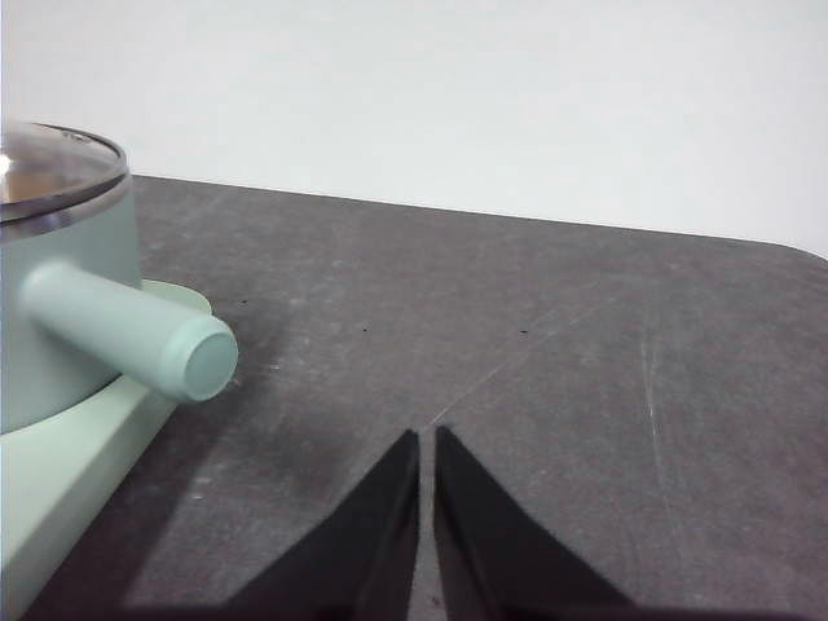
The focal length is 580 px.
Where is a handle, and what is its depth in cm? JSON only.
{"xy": [179, 349], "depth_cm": 19.1}
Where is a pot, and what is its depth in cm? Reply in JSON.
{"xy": [82, 326], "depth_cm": 21.2}
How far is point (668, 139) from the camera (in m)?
0.677
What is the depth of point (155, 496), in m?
0.288
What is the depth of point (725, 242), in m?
0.722
